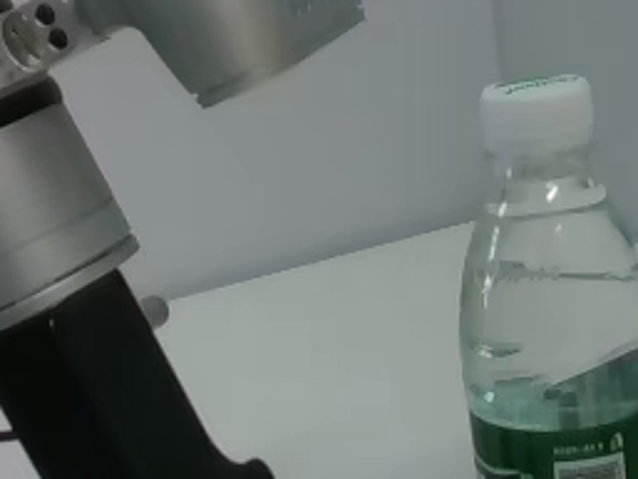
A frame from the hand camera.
How far off is the surface at (527,368) from whoever took this picture? In mm, please.
=> approximately 434 millimetres
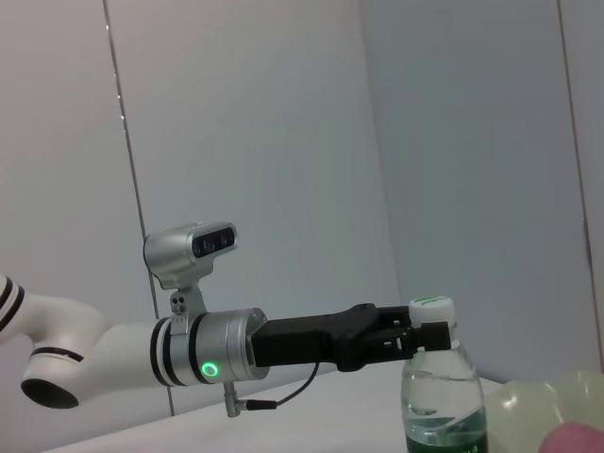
How far off is the surface at (129,209) from whoever took this picture? In mm, please.
=> approximately 792 millimetres
